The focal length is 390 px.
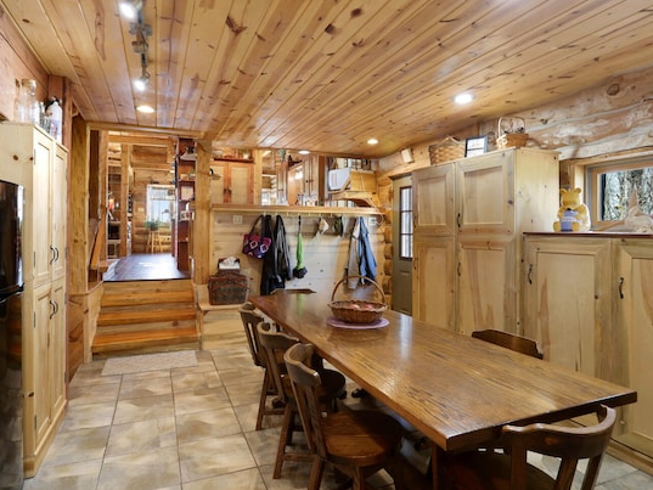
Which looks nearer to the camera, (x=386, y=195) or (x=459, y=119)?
(x=459, y=119)

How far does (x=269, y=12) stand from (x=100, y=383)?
10.7 ft

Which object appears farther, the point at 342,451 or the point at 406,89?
the point at 406,89

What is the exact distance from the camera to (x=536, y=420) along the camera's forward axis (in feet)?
3.95

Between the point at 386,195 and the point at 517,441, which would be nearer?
the point at 517,441

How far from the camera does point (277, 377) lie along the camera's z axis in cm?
197

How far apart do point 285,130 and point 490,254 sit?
2545 mm

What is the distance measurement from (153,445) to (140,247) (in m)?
10.9

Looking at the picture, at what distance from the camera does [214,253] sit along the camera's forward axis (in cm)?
493

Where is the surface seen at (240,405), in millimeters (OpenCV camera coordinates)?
(-674, 1251, 3016)

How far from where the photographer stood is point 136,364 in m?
3.91

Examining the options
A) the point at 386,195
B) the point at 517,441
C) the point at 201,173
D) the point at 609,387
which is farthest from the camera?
the point at 386,195

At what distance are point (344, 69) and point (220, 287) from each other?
2.87 m

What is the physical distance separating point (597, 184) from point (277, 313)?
2.68m

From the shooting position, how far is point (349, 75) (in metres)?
2.84

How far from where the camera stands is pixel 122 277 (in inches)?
211

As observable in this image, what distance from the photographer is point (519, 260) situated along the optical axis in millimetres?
3033

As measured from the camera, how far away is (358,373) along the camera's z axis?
5.07 feet

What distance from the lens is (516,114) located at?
3602 mm

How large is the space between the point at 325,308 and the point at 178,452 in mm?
1312

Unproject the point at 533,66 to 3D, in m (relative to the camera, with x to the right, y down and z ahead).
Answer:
(1.37, -1.18, 2.63)

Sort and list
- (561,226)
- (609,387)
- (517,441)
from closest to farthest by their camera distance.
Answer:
(517,441)
(609,387)
(561,226)

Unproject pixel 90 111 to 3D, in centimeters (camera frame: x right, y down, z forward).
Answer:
(-223, -126, 366)
